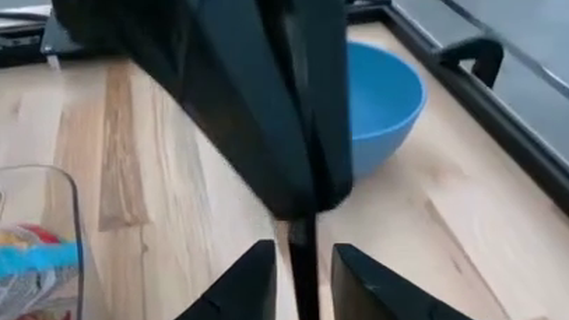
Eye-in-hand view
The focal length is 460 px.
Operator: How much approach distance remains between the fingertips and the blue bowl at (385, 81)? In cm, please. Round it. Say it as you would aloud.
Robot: thirty-one centimetres
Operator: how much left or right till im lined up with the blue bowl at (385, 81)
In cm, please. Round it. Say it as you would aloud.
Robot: right: ten centimetres
